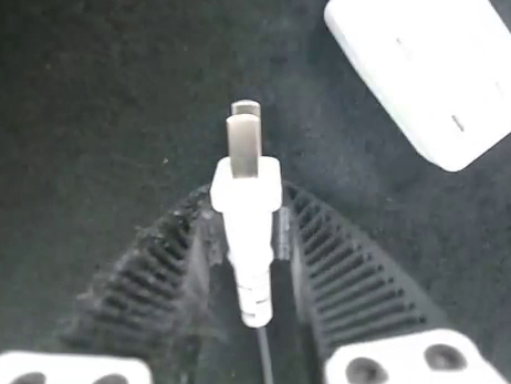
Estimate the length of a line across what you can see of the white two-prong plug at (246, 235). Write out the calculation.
Actual size ≈ 5.7 cm
Edge pixels: (246, 101), (246, 323)
Size in the image = 323 − 101 = 222 px
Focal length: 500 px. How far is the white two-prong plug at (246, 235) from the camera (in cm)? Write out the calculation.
Depth = focal length × actual size / size in the image = 500 × 5.7 / 222 = 12.8 cm
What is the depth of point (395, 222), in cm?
14.2
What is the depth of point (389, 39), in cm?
11.5
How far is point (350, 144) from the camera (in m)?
0.136
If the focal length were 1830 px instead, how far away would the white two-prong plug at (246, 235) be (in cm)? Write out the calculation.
Depth = focal length × actual size / size in the image = 1830 × 5.7 / 222 = 47.0 cm
